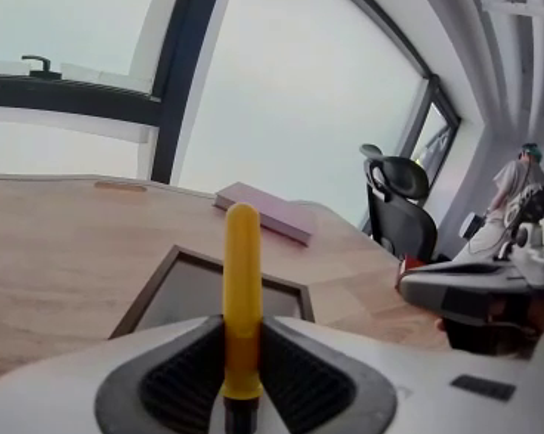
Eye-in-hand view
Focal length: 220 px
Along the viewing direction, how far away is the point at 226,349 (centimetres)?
It's about 9.8 centimetres away.
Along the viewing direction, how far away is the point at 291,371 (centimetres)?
It's about 7.7 centimetres away.
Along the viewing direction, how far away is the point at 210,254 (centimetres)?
It's about 34.4 centimetres away.
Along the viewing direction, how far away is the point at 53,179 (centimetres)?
It's about 33.7 centimetres away.
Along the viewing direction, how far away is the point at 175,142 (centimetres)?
It's about 72.2 centimetres away.
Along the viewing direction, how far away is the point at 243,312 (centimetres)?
It's about 10.3 centimetres away.
